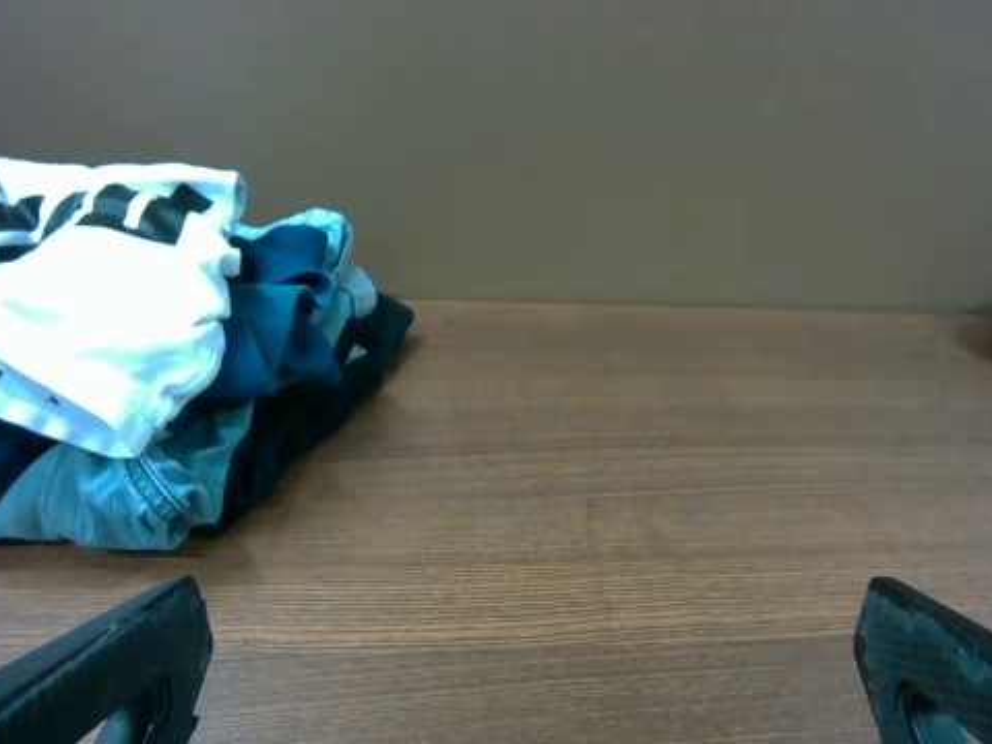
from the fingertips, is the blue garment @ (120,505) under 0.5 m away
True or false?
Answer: true
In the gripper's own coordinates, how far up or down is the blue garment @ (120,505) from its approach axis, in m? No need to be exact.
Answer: down: 0.11
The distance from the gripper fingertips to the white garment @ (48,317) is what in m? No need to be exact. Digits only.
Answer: 0.29
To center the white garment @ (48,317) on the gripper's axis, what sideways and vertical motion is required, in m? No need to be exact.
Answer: left: 0.21 / down: 0.03
